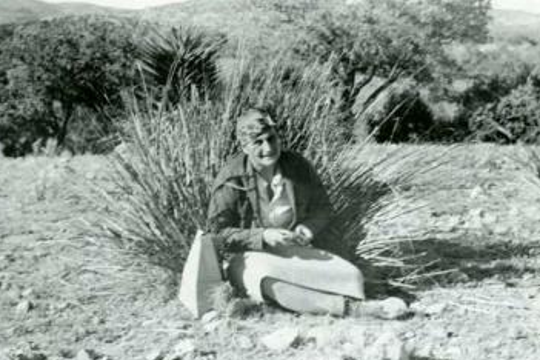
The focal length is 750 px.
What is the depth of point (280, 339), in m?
3.752
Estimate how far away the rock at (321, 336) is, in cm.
382.8
